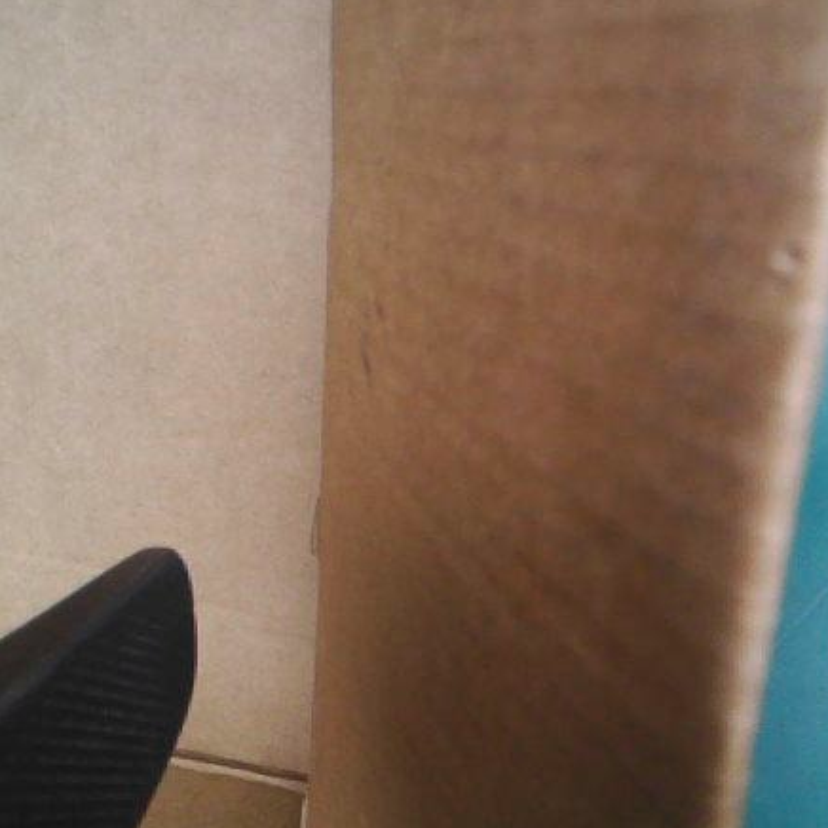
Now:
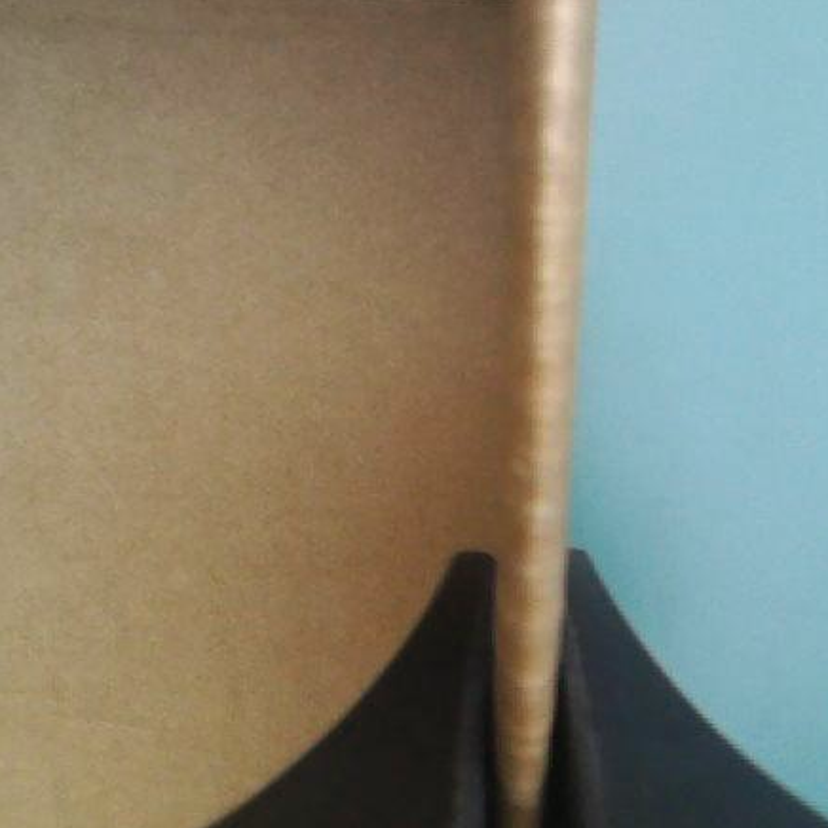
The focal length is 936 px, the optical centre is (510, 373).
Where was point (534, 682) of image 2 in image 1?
moved
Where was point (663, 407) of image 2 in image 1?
out of view
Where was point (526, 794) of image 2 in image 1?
moved
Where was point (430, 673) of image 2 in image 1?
on the gripper
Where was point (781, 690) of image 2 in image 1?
out of view
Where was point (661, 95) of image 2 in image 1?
out of view
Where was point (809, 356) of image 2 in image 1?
out of view
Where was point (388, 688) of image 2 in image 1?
on the gripper
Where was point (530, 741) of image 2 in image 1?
moved
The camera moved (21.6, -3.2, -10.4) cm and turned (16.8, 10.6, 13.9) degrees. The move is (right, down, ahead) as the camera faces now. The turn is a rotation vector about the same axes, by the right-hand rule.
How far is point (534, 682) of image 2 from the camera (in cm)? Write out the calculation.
Match in image 1: it moved, so can't triangulate
Estimated depth ≈ 8.8 cm
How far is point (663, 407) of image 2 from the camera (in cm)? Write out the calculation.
Match in image 1: out of view, so can't triangulate
Estimated depth ≈ 27.6 cm
